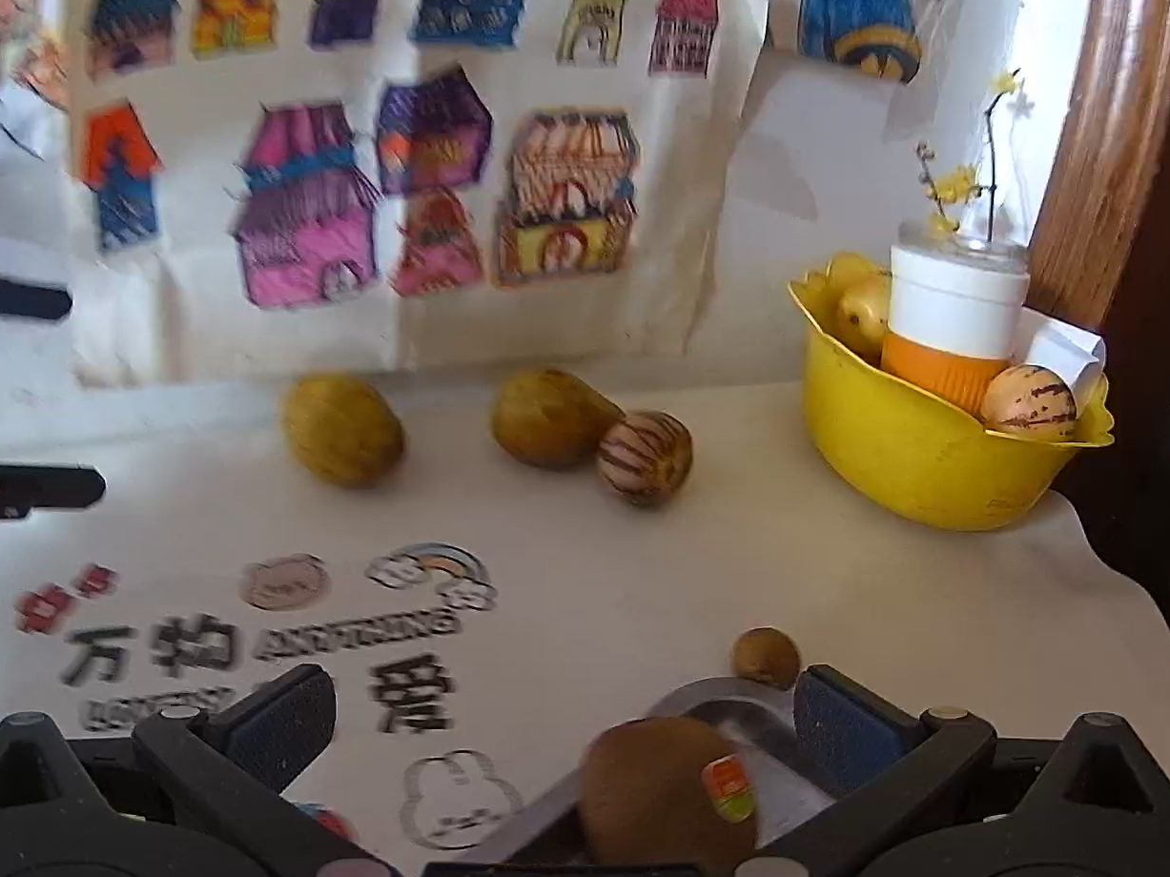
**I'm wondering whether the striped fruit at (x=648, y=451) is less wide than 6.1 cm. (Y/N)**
Y

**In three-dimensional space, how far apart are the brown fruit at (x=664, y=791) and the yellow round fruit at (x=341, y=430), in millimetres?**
My estimate is 229 mm.

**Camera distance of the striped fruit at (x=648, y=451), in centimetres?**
Depth: 35.2 cm.

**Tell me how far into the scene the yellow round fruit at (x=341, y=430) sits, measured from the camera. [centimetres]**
33.6 cm or so.

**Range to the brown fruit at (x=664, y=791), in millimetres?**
Around 199 mm.

